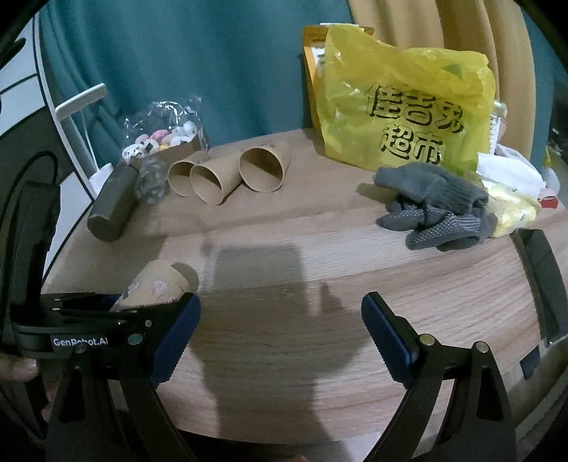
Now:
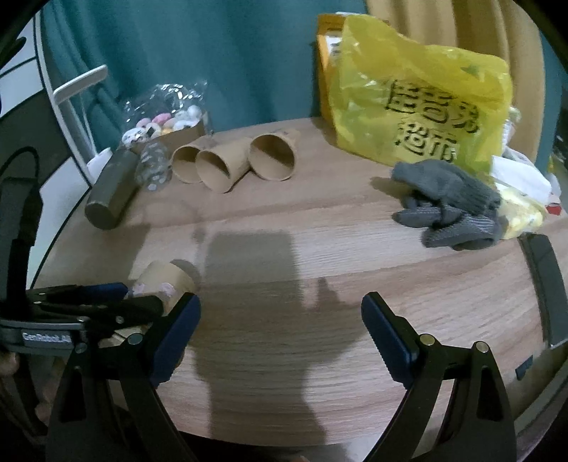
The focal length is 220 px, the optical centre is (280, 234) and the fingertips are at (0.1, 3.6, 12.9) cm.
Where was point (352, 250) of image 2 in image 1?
[341, 254]
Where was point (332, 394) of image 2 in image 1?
[319, 393]
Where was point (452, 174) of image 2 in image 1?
[435, 175]
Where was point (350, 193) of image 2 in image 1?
[337, 200]
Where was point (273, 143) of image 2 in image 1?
[263, 156]
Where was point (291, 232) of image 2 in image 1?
[282, 239]
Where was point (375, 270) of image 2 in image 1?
[361, 274]
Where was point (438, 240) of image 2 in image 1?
[421, 242]
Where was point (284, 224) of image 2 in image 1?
[274, 232]
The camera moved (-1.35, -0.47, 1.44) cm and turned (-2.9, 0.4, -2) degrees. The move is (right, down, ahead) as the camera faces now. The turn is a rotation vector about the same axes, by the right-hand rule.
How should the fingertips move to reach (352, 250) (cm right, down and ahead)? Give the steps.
Match in image 1: (341, 254)
Lens distortion: too large to triangulate
Depth by eye ≈ 21.8 cm
Right of the camera ≈ 7.4 cm
Down from the camera ≈ 1.7 cm
Offset = (right, down, depth) - fingertips = (7.4, 1.7, 21.8) - (0.1, 3.6, 12.9) = (7.3, -1.9, 8.9) cm
Between the fingers? no
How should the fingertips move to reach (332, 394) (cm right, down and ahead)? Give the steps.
Match in image 1: (319, 393)
Lens distortion: too large to triangulate
Depth by eye ≈ 13.0 cm
Right of the camera ≈ 3.9 cm
Down from the camera ≈ 12.1 cm
Offset = (right, down, depth) - fingertips = (3.9, 12.1, 13.0) - (0.1, 3.6, 12.9) = (3.8, 8.5, 0.1) cm
Between the fingers? no
